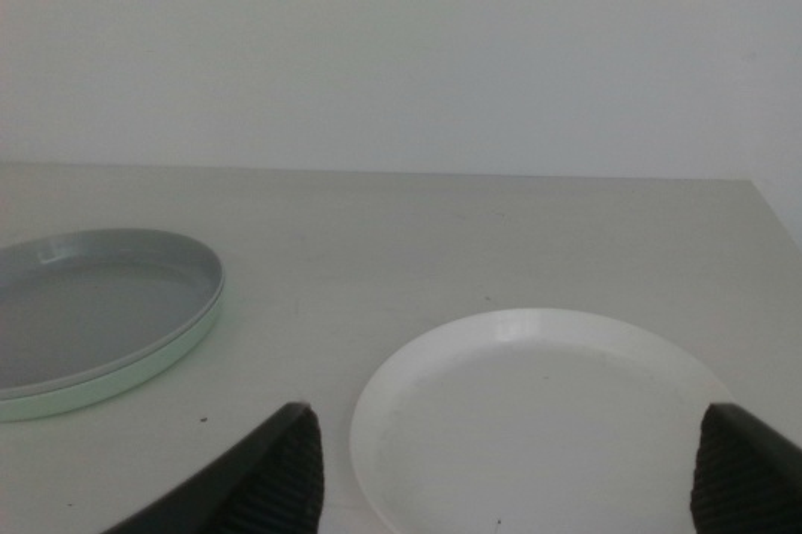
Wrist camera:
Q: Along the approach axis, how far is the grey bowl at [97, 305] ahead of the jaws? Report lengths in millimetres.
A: 309 millimetres
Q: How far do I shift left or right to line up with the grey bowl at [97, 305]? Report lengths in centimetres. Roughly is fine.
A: left by 26 centimetres
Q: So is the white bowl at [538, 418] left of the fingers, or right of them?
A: right
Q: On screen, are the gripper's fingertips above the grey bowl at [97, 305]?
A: no
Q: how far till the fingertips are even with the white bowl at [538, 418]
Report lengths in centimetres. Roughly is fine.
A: 20 centimetres
